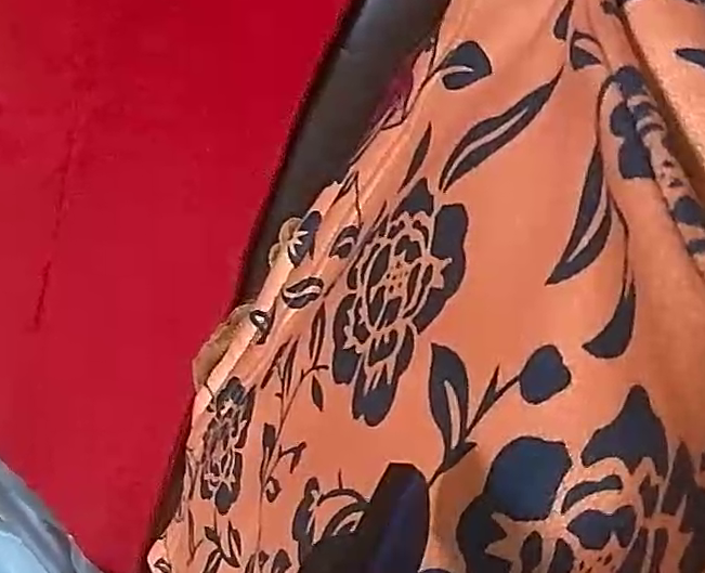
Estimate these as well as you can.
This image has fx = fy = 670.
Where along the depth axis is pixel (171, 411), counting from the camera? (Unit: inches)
27.2in
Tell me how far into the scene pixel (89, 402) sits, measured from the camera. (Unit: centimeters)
76.6cm
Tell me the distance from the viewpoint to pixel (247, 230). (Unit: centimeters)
54.6cm
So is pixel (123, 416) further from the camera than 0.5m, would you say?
yes
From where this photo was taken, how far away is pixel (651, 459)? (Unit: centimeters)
8.8cm
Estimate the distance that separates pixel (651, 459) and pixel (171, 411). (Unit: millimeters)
657mm
